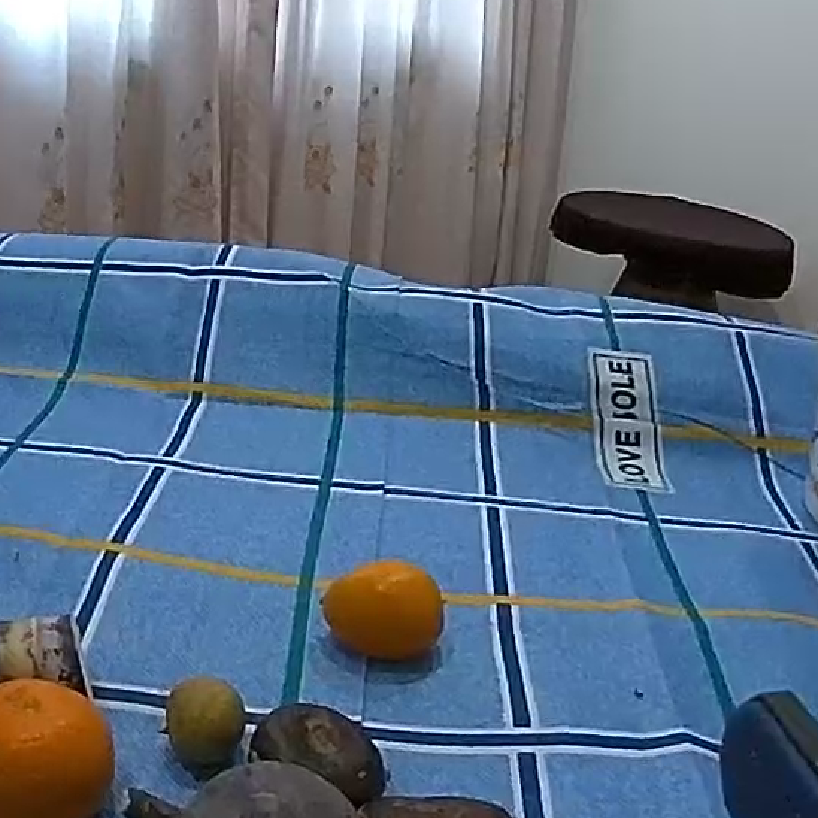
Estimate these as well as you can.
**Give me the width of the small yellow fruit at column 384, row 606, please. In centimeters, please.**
Somewhere near 4.1cm.

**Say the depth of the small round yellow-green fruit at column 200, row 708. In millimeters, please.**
Somewhere near 257mm.

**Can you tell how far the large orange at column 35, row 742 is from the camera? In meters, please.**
Depth: 0.220m.

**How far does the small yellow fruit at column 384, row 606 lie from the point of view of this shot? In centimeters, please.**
It's 30.5cm away.

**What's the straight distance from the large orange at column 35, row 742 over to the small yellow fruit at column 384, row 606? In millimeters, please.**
About 129mm, straight-line.

